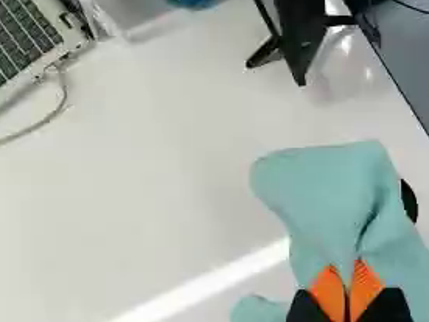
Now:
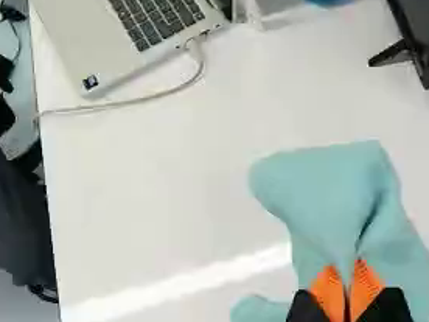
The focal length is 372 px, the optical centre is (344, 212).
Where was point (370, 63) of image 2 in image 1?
[248, 64]
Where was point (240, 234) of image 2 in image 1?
[125, 269]
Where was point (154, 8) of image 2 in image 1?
[8, 38]
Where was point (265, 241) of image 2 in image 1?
[153, 274]
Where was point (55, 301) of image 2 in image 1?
out of view
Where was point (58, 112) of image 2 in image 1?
out of view
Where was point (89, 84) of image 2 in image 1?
out of view
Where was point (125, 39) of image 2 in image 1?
out of view
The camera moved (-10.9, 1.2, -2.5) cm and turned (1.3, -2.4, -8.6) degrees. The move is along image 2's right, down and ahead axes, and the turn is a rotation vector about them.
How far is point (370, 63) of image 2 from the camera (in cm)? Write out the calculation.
In image 1: (248, 64)
Lens distortion: small
Corrected for the turn = (248, 64) rotated by (-1.3, 2.4, 8.6) degrees = (287, 64)
Parallax in x = 287 - 370 = -83 px
Pixels from centre = 287 - 344 = -57 px
Depth = (focal length × move right - pixels from centre × move ahead) / parallax = (372 × (-10.9) - (-57) × (-2.5)) / (-83) = (-4054.8 - 142.5) / (-83) = -4197.3 / (-83) = 50.6 cm
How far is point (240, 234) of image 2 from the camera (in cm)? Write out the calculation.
In image 1: (125, 269)
Lens distortion: small
Corrected for the turn = (125, 269) rotated by (-1.3, 2.4, 8.6) degrees = (138, 245)
Parallax in x = 138 - 240 = -102 px
Pixels from centre = 138 - 344 = -206 px
Depth = (focal length × move right - pixels from centre × move ahead) / parallax = (372 × (-10.9) - (-206) × (-2.5)) / (-102) = (-4054.8 - 515) / (-102) = -4569.8 / (-102) = 44.8 cm
